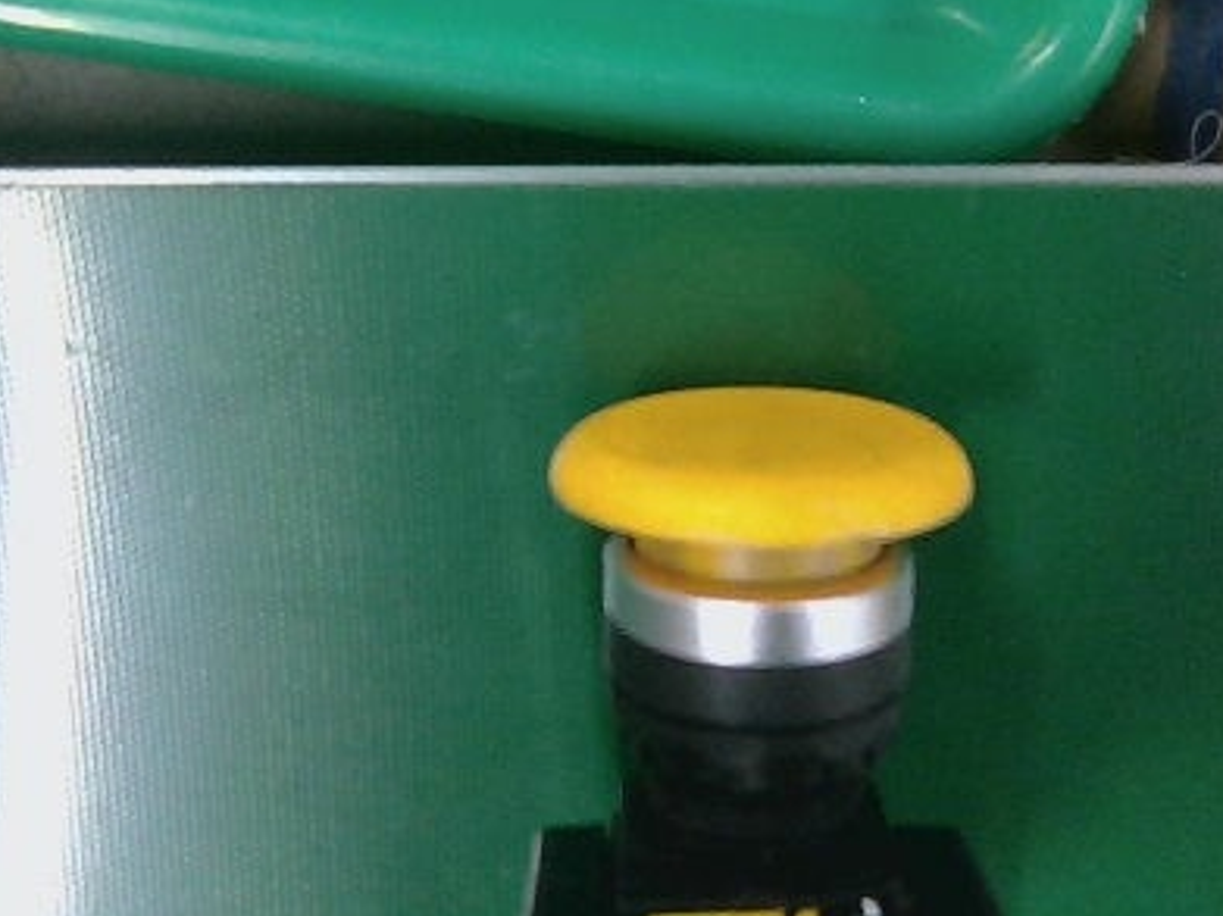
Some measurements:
Question: What's the distance to the yellow button at column 736, row 486 from the camera position? In centimetres, please.
Answer: The camera is 13.4 cm from the yellow button at column 736, row 486.

Question: What is the real-world size of the yellow button at column 736, row 486 at its longest? In centimetres, please.
Answer: About 4.0 cm, I think.

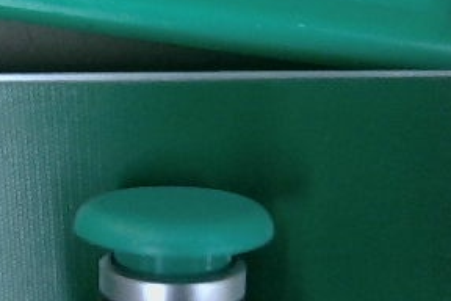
Question: What's the distance to the green button from the camera position? In centimetres, please.
Answer: The camera is 14.4 cm from the green button.

Question: What is the real-world size of the green button at its longest? In centimetres, please.
Answer: About 4.2 cm, I think.

